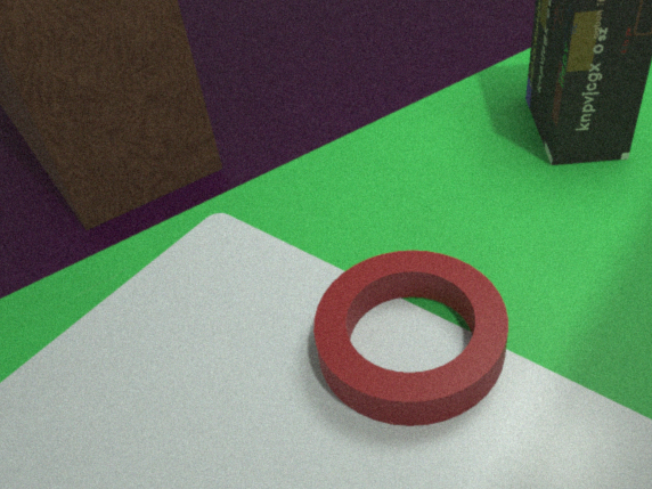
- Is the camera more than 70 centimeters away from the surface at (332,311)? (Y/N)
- N
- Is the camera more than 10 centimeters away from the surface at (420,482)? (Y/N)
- Y
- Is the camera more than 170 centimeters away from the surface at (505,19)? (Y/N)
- Y
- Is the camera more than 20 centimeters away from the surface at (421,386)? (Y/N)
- Y
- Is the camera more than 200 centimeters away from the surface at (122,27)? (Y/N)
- N
